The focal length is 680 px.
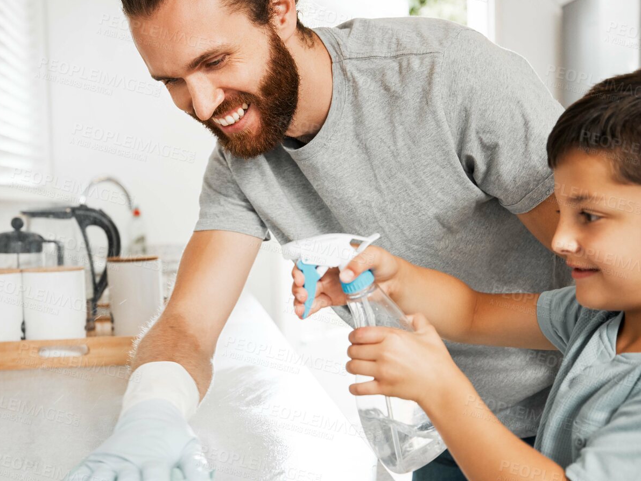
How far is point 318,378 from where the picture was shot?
3009 millimetres

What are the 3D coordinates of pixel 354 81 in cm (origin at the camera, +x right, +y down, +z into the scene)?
(5, -25, 108)

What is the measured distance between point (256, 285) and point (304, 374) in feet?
6.08

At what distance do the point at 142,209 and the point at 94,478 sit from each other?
7.56ft

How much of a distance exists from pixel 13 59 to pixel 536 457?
2435 millimetres

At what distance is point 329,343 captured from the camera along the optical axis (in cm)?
292

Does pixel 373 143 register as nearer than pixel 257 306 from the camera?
Yes

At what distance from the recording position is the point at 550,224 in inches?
37.9

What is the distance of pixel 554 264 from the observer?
3.74 ft

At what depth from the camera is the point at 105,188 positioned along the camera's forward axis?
2.85m

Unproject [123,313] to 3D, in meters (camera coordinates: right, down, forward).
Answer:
(-0.44, 0.16, 1.51)

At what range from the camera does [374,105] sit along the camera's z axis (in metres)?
1.06

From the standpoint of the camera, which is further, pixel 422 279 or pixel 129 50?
pixel 129 50

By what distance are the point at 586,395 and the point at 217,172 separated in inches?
28.7

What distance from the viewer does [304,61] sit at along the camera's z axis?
109 cm

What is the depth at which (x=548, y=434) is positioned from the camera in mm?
771

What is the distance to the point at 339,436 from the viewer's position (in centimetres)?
85

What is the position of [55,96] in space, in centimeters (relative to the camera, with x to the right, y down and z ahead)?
(-111, -60, 287)

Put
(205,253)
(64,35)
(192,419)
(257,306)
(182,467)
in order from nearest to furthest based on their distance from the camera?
(182,467) < (192,419) < (205,253) < (257,306) < (64,35)

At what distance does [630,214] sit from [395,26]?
21.4 inches

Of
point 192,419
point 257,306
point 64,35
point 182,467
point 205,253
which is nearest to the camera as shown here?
point 182,467

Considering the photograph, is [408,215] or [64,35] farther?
[64,35]

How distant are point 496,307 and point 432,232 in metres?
0.17
